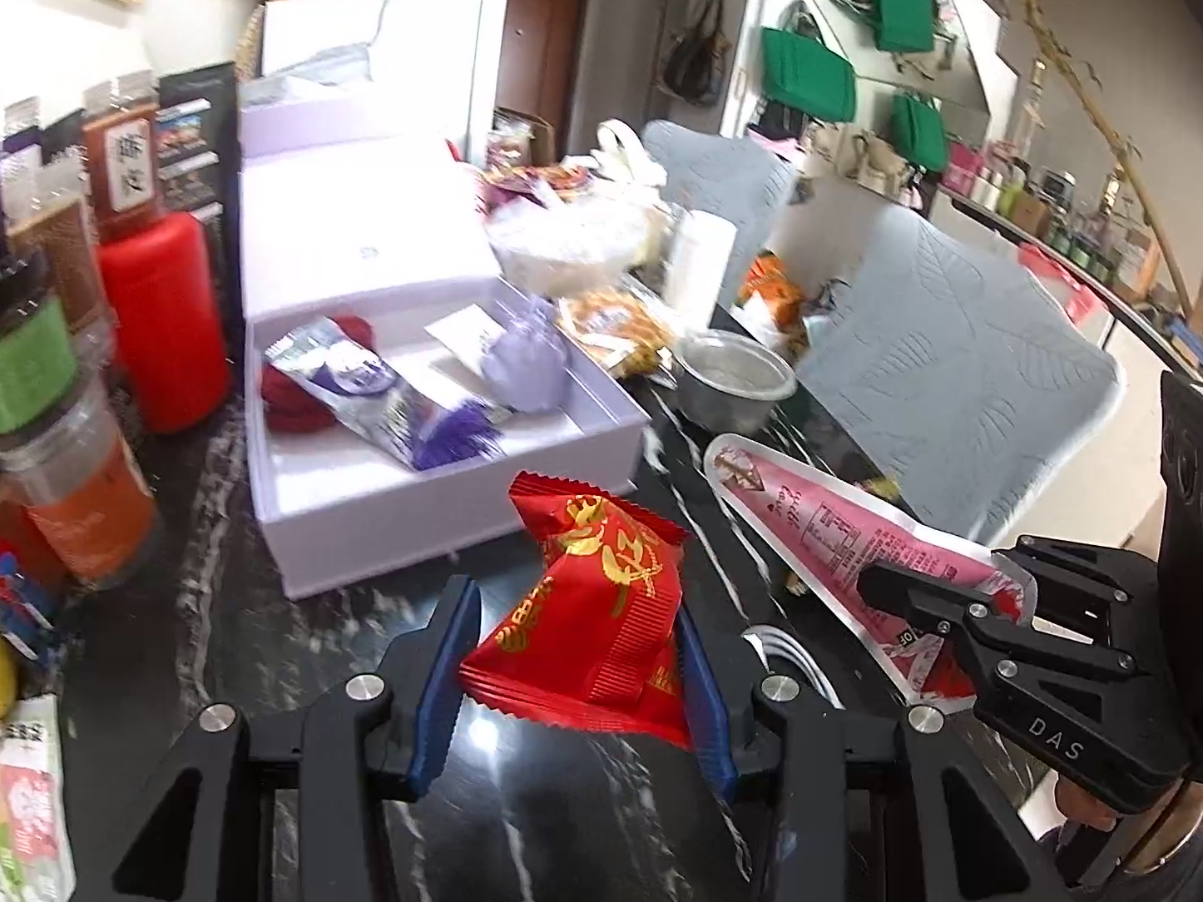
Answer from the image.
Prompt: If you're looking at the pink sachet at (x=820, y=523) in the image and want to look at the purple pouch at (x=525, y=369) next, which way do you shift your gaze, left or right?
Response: left

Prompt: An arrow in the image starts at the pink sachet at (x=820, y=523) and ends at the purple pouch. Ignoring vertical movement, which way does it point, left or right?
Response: left

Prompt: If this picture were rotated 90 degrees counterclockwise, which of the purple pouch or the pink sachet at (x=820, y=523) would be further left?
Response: the purple pouch

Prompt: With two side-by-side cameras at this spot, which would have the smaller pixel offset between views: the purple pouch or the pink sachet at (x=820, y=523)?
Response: the purple pouch

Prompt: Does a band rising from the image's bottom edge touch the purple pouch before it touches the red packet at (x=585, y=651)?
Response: no

